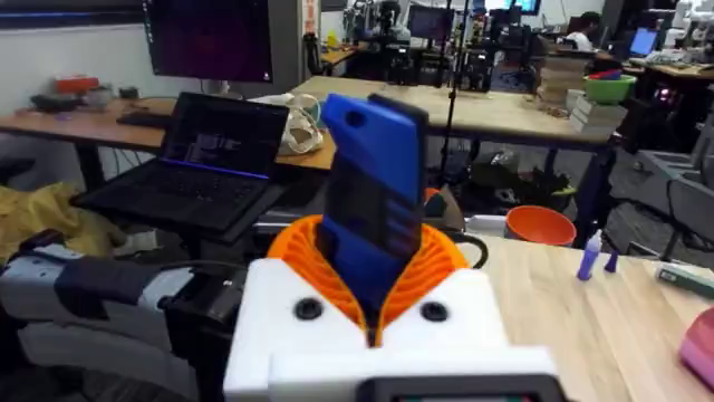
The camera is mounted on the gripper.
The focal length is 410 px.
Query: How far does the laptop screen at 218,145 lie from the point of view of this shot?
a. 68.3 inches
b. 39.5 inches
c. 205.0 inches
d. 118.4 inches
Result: b.
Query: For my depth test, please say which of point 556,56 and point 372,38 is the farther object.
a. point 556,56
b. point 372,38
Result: b.
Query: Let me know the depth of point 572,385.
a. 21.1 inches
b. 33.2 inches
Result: a.
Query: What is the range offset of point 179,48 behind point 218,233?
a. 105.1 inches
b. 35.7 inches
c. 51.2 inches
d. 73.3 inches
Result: b.
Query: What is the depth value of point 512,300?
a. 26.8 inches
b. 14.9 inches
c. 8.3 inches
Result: a.
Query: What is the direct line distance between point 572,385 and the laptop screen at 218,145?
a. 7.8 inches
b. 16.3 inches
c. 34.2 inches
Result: c.
